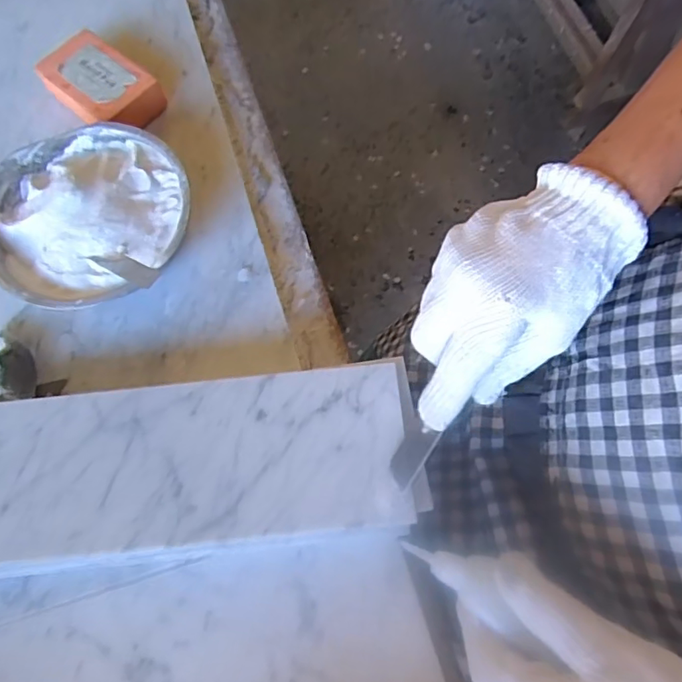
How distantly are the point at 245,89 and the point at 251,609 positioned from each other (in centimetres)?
43.3

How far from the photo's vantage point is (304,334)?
40.9cm

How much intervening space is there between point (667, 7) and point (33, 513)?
54.07 inches

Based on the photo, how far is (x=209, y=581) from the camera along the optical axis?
33.6 centimetres

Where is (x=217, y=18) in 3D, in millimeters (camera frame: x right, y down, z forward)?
(-123, -319, 527)

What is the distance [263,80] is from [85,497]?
1.383 metres

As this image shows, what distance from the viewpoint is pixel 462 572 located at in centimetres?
28.4

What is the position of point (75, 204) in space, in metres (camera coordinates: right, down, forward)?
(-0.181, -0.093, 0.364)

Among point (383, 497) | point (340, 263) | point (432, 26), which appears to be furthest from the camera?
point (432, 26)

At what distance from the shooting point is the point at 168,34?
1.614ft

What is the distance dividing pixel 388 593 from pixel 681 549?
165 millimetres

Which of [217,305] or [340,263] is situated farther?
[340,263]

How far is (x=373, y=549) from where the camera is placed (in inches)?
13.32

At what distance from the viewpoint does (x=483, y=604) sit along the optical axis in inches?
10.80

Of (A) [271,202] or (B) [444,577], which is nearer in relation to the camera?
(B) [444,577]

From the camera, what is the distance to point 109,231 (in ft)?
1.187

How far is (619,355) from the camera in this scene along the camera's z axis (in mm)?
308

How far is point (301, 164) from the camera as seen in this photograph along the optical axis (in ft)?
4.785

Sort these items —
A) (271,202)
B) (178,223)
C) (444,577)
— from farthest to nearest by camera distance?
(271,202) > (178,223) > (444,577)

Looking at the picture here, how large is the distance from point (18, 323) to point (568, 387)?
38.9 centimetres

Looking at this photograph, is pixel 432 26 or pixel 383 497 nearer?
pixel 383 497

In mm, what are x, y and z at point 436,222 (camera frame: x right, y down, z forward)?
(251, -312, 1399)

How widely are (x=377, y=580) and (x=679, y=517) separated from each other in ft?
0.570
